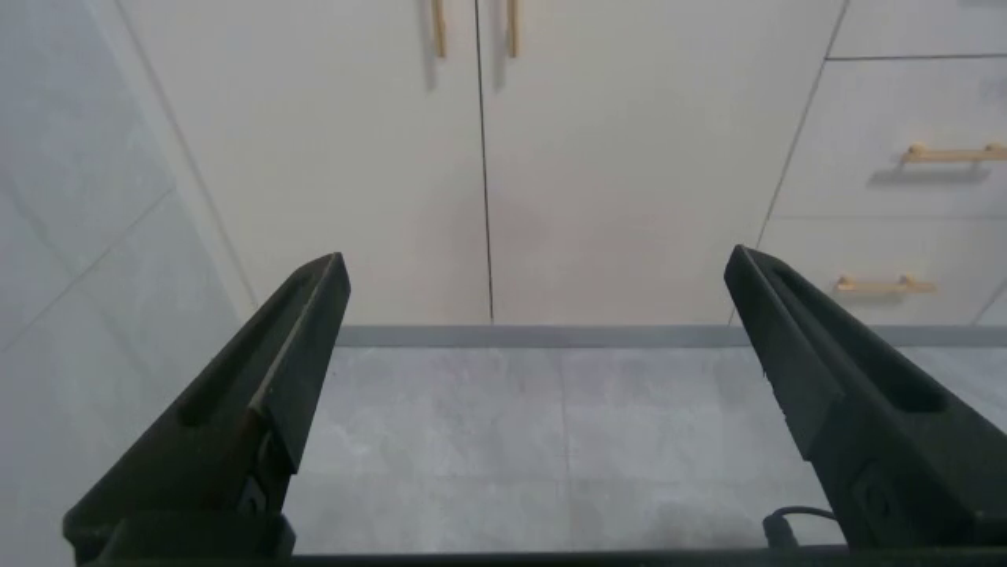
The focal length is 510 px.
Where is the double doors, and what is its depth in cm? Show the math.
Pixel: (631, 158)
Edges: (192, 162), (784, 162)
Span in the image = 784 − 192 = 592 px
Actual span ≈ 80.1 cm
Distance from the camera = focal length × actual span / span in the image = 510 × 80.1 / 592 = 69.0 cm
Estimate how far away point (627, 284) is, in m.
0.83
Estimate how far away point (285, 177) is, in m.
0.70
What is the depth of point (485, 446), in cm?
83.8
